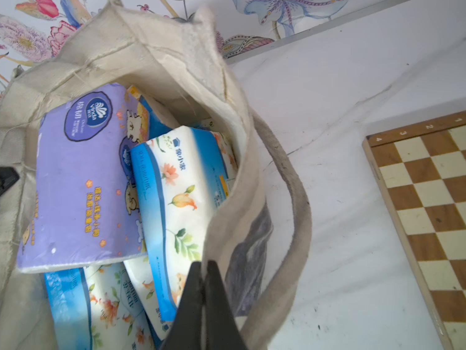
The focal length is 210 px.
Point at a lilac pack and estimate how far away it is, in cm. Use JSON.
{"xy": [84, 229], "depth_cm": 15.3}
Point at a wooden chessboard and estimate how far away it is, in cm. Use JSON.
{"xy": [437, 160], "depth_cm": 24.5}
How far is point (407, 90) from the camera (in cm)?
30.2
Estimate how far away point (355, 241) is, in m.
0.282
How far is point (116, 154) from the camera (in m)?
0.170
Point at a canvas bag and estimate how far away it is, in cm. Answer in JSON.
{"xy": [131, 47], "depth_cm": 18.2}
